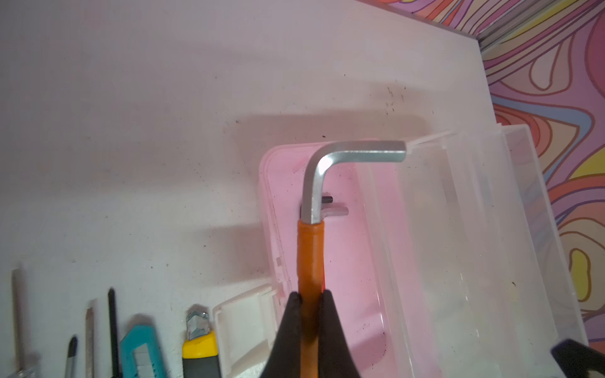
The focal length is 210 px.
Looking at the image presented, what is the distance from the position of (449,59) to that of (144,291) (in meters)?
0.618

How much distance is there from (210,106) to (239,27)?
0.376ft

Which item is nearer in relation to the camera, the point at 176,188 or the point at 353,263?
the point at 176,188

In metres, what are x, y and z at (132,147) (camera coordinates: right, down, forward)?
(-0.174, -0.036, 0.213)

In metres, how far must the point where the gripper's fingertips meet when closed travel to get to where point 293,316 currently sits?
0.018

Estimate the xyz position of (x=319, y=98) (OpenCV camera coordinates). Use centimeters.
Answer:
(2.2, -11.8, 30.6)

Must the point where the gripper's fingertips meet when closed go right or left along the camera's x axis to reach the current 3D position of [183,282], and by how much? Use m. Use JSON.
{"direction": "left", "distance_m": 0.120}

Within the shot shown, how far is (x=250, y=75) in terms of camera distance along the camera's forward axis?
0.273 meters

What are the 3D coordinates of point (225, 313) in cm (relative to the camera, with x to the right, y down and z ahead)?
(-5.9, 9.0, 15.7)

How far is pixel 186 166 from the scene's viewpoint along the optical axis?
0.228m

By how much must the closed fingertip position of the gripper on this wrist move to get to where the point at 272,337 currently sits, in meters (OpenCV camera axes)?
(-0.025, 0.065, 0.079)

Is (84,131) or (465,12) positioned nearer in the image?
(84,131)

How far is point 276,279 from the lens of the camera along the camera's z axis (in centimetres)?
17.8

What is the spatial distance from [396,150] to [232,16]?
0.304 m

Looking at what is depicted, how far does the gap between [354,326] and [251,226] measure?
0.176 meters

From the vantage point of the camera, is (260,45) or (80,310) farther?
(260,45)

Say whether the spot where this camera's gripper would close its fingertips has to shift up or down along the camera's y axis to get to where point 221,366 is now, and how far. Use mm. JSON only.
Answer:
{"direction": "down", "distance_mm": 69}

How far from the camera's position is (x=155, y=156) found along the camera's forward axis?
0.219m

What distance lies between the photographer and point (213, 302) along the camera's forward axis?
8.59 inches

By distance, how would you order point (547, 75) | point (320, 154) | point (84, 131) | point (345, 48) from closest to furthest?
point (320, 154)
point (84, 131)
point (345, 48)
point (547, 75)

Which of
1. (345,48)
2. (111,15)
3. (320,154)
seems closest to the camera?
(320,154)

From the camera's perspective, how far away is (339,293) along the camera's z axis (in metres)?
0.267

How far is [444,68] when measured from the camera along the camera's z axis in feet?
1.414

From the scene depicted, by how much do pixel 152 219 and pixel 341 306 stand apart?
23.4 centimetres

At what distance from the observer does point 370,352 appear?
0.887 ft

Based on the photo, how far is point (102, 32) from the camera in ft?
0.721

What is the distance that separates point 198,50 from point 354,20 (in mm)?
264
